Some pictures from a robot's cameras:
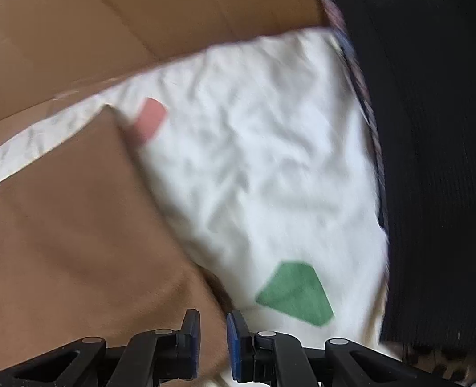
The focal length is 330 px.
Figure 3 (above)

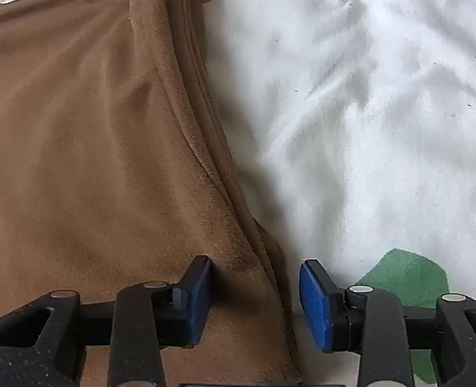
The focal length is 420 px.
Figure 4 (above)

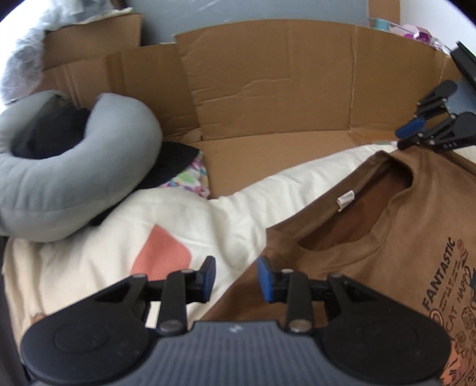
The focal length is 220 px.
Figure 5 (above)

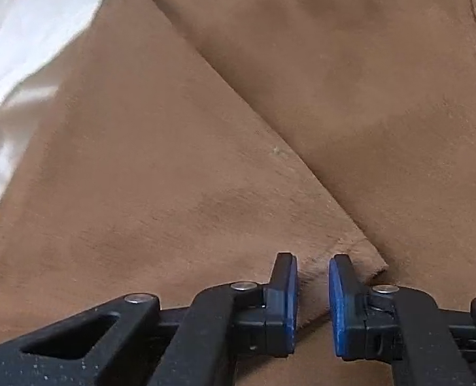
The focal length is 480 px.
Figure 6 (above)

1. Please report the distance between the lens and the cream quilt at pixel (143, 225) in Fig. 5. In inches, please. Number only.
8.0
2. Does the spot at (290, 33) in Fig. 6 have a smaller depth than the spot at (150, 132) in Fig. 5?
Yes
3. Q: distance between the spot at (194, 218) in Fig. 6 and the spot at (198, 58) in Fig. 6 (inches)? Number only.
3.0
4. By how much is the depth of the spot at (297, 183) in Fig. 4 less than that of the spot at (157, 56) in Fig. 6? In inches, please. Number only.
1.5
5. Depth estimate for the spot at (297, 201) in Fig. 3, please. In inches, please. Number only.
10.2
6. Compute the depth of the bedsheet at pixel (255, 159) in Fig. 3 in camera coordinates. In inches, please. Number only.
11.6
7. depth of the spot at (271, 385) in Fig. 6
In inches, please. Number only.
5.7
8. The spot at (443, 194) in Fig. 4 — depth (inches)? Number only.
6.4
